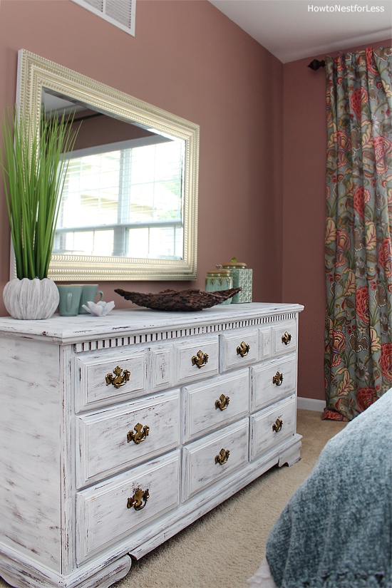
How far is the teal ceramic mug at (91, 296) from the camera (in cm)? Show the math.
Opposite edges: (87, 284), (87, 313)
Actual span ≈ 11.3 cm
Apparent span = 313 - 284 = 29 px
Focal length ≈ 500 px
Depth = focal length × actual span / apparent span = 500 × 11.3 / 29 = 194.8 cm
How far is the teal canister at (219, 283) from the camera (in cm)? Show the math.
Opposite edges: (221, 265), (221, 304)
Actual span ≈ 20.7 cm
Apparent span = 304 - 265 = 39 px
Depth = focal length × actual span / apparent span = 500 × 20.7 / 39 = 265.4 cm
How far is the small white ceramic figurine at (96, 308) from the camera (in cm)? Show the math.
Opposite edges: (82, 306), (114, 305)
Actual span ≈ 11.9 cm
Apparent span = √((114 - 82)² + (306 - 305)²) = 32 px
Depth = focal length × actual span / apparent span = 500 × 11.9 / 32 = 185.9 cm
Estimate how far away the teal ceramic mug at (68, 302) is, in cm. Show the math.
Opposite edges: (69, 285), (69, 316)
Actual span ≈ 11.5 cm
Apparent span = 316 - 285 = 31 px
Depth = focal length × actual span / apparent span = 500 × 11.5 / 31 = 185.5 cm
